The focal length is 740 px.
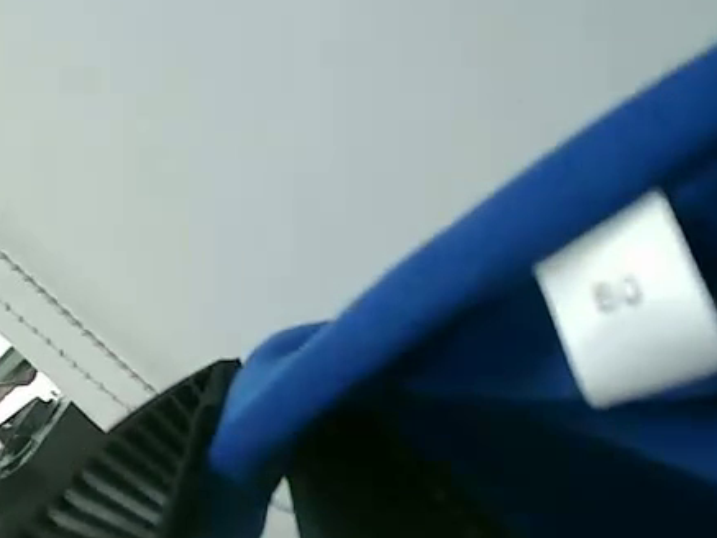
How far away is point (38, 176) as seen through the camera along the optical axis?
71.8 cm

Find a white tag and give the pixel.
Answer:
(637, 297)

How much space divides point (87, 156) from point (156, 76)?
0.367 ft

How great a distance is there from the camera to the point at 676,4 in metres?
0.548

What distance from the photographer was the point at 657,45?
1.838 ft

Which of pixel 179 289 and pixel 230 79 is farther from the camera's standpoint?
pixel 179 289

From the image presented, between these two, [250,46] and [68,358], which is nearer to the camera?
[250,46]

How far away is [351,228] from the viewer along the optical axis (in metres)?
0.662

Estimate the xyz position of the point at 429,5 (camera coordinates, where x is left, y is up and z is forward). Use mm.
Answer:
(-55, 207, 585)

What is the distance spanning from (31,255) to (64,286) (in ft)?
0.156

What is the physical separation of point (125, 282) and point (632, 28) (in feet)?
1.662

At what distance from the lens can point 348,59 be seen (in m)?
0.614

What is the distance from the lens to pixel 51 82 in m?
0.681

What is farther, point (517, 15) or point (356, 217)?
point (356, 217)

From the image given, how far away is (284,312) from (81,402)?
0.750ft

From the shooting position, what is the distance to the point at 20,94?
692mm

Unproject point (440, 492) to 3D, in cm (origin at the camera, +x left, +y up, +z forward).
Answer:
(-1.1, -2.9, 9.8)

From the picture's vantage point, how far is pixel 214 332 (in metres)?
0.730
